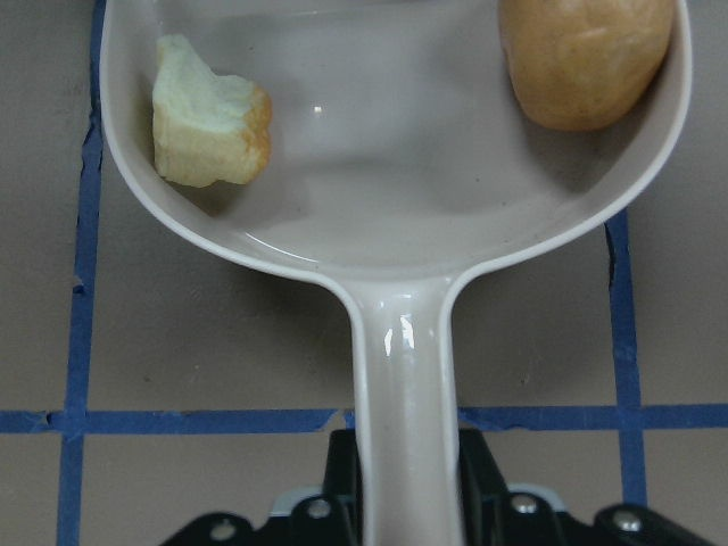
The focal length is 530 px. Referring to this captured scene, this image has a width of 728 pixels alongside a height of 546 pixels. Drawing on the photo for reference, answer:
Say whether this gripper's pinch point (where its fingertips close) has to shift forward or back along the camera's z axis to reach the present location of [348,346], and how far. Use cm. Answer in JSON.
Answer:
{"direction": "forward", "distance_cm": 6.9}

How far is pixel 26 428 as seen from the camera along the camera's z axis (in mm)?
230

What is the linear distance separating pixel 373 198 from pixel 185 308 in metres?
0.096

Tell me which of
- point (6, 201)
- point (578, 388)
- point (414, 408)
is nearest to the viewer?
point (414, 408)

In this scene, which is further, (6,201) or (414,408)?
(6,201)

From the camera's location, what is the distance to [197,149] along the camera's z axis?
8.09 inches

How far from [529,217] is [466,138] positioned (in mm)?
45

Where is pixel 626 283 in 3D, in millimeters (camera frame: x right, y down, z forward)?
(112, 5, 228)

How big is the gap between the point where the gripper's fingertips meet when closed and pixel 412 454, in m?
0.015

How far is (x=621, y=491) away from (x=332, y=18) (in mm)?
243

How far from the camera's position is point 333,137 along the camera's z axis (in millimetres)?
239

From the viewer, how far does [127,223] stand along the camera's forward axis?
24.1 centimetres

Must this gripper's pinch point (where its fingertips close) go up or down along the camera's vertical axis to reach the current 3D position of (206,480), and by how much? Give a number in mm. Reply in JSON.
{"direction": "down", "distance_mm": 30}

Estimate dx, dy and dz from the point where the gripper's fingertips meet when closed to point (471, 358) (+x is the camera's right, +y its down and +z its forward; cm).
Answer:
(3.3, -2.1, 6.6)

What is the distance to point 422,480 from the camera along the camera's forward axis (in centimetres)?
14.5

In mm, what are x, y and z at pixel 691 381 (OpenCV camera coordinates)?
(137, 46, 222)

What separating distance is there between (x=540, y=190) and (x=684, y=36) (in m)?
0.074

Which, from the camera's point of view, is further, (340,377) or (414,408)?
(340,377)

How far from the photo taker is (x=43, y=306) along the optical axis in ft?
0.779

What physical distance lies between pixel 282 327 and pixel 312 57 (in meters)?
0.125

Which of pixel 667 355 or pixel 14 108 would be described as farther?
pixel 14 108

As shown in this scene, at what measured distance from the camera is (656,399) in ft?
0.727

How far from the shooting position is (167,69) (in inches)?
8.13

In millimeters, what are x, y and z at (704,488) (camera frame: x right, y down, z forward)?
(139, 89, 216)

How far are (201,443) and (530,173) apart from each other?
18.3 cm

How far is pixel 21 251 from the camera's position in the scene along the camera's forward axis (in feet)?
0.793

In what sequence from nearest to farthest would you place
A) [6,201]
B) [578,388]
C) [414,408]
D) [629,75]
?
[414,408] < [629,75] < [578,388] < [6,201]
